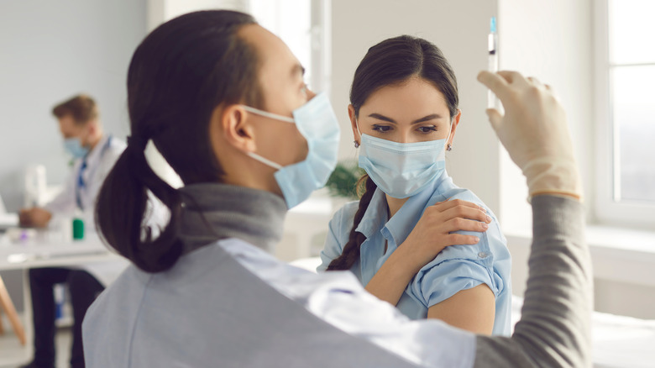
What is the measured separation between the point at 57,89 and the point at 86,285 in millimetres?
2299

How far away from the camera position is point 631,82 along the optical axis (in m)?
2.88

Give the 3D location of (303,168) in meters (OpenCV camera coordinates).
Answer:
(-0.03, -0.02, 0.89)

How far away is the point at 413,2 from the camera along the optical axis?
8.89 feet

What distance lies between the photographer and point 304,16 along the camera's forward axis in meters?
4.64

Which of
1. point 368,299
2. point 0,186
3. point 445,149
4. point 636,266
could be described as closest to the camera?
point 368,299

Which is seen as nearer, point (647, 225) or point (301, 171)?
point (301, 171)

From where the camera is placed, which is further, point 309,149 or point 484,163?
point 484,163

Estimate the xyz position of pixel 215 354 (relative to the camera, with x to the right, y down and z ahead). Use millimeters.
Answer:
(-121, 185, 676)

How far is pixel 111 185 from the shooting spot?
0.85 meters

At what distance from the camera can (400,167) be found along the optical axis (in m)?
1.17

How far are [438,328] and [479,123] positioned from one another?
2014mm

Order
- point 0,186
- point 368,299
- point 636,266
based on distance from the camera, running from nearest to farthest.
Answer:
1. point 368,299
2. point 636,266
3. point 0,186

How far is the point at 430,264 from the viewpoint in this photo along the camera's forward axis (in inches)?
40.2

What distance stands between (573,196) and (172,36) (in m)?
0.52

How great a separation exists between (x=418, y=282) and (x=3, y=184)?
187 inches

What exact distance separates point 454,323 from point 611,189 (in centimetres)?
233

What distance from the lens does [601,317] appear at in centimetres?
219

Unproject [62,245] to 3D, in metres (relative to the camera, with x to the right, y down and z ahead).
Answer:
(-1.35, 0.31, 3.18)

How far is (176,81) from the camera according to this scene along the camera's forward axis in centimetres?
77

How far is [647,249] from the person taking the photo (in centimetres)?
237

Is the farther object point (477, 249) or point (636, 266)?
point (636, 266)

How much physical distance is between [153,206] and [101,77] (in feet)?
16.2
